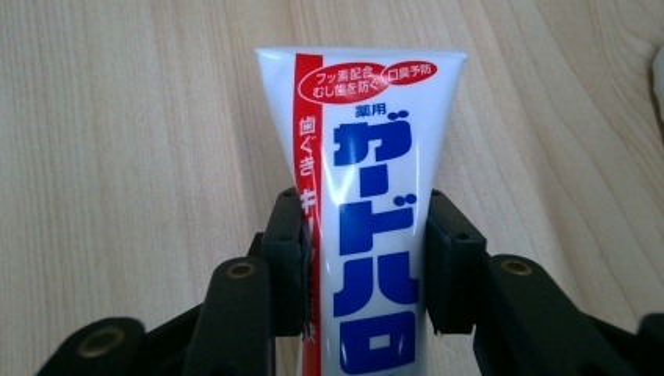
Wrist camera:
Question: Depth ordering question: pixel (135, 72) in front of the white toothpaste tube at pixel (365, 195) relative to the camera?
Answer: No.

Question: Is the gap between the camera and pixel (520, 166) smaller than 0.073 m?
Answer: No.

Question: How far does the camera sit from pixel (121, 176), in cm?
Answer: 12 cm.

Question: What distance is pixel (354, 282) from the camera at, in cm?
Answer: 8 cm.

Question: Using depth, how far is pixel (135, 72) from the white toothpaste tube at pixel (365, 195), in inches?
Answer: 4 in.

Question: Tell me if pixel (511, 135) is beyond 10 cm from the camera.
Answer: Yes.

